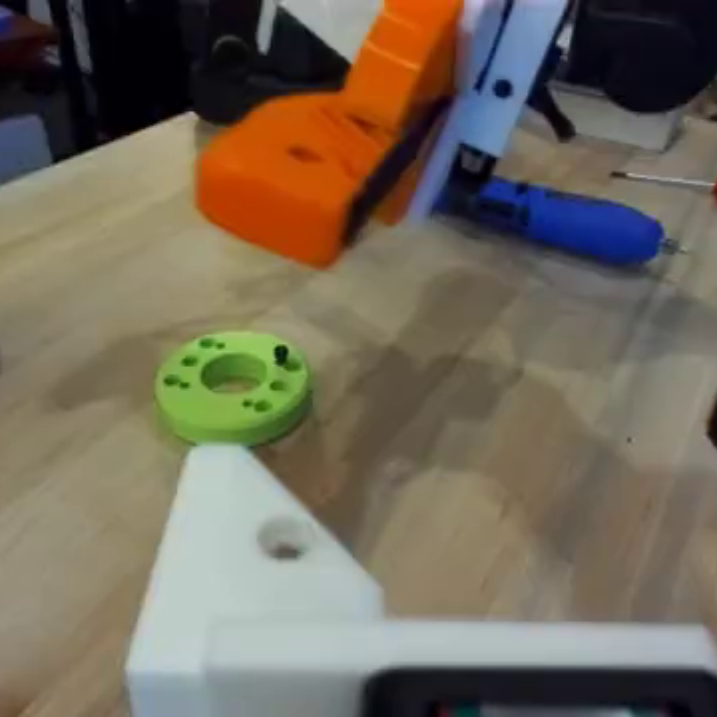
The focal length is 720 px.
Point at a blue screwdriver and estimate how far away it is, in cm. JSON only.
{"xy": [574, 222], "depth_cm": 57.0}
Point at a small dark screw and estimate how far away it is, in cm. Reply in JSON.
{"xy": [281, 355], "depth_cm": 42.4}
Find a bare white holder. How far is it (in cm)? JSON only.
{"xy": [255, 580], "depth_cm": 12.6}
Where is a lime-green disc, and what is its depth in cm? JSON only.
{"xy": [230, 385], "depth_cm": 44.0}
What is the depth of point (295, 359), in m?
0.431
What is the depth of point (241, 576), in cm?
12.7
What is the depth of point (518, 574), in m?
0.344
